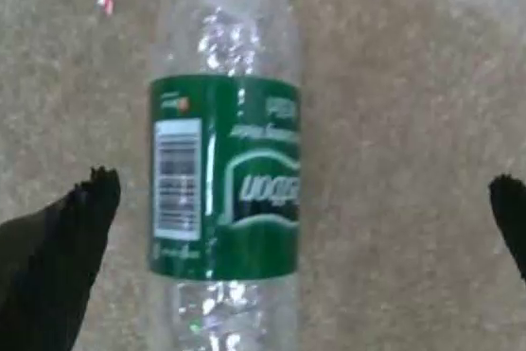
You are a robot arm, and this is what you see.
### Quick check: the green label wider than 4 in?
No

